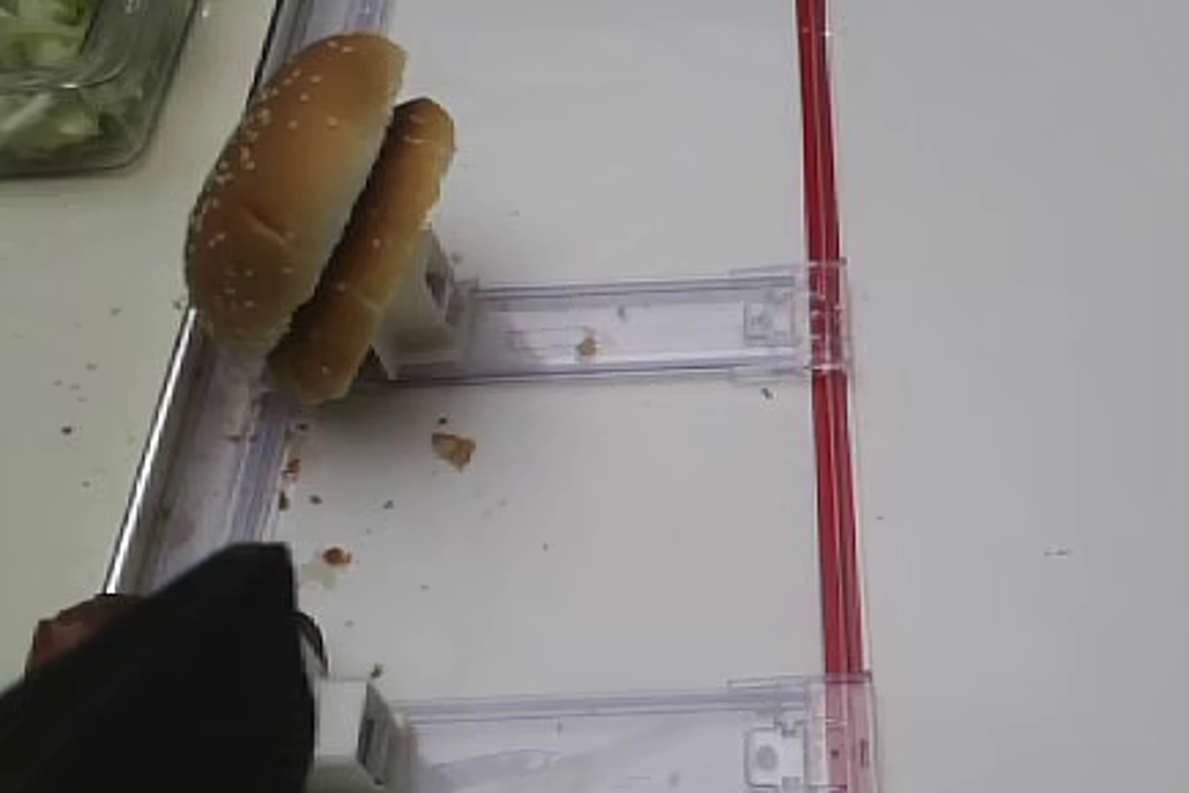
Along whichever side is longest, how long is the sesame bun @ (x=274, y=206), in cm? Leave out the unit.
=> 8.5
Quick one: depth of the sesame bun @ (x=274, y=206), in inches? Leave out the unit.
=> 12.5
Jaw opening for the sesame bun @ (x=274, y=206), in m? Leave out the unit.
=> 0.036
